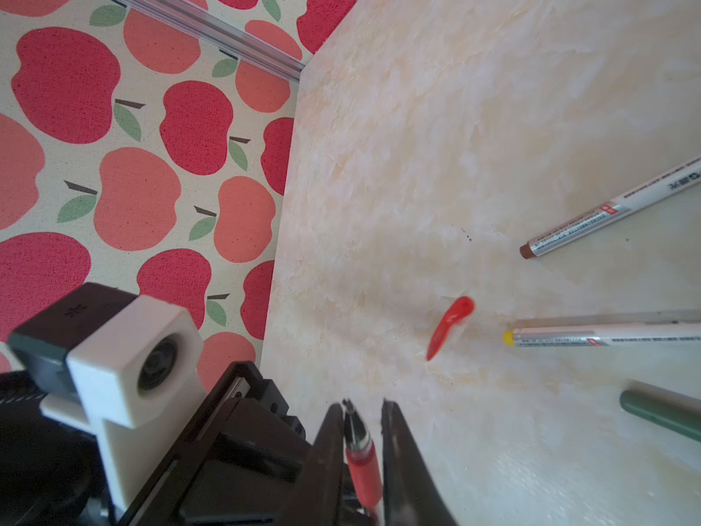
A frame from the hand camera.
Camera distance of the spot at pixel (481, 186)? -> Roughly 9.1 inches.
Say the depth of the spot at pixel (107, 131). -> Roughly 22.2 inches.
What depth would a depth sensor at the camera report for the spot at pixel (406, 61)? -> Roughly 13.1 inches.
